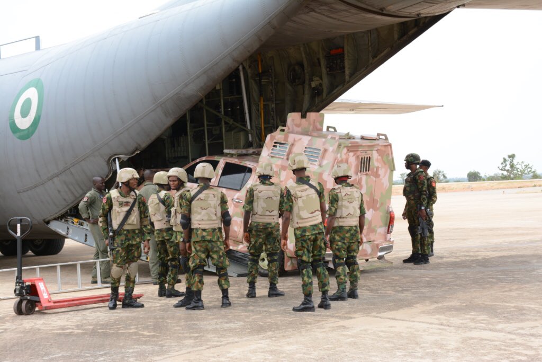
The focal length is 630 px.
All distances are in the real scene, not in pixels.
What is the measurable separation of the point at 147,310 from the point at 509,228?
535 inches

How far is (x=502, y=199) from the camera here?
37.3m

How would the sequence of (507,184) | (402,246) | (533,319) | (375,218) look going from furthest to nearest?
(507,184)
(402,246)
(375,218)
(533,319)

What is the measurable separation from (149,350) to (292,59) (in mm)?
8781

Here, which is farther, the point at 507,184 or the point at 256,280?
the point at 507,184

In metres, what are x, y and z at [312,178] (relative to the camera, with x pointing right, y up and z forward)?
(0.68, 0.03, 10.40)

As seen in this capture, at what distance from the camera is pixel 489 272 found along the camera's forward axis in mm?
10656

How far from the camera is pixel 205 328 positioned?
7168 mm

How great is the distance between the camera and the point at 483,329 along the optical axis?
21.5ft

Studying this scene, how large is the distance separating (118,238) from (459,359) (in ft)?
16.0

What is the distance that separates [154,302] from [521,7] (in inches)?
350

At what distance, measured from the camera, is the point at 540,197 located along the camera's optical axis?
123 feet

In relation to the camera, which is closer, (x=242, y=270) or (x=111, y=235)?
(x=111, y=235)

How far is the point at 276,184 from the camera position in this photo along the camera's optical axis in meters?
9.12

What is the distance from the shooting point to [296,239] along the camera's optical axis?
8.30m

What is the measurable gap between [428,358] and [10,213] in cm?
1056

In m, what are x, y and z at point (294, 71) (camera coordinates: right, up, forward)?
(0.51, 2.36, 13.68)

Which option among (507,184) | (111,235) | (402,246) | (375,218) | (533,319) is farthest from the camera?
(507,184)

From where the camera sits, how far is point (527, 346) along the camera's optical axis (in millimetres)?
5809

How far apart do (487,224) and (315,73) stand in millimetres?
10223

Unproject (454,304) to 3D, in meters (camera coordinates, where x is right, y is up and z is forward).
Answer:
(2.31, -1.55, 7.97)

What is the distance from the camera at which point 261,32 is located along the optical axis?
997cm

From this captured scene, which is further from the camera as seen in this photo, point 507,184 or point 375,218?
point 507,184
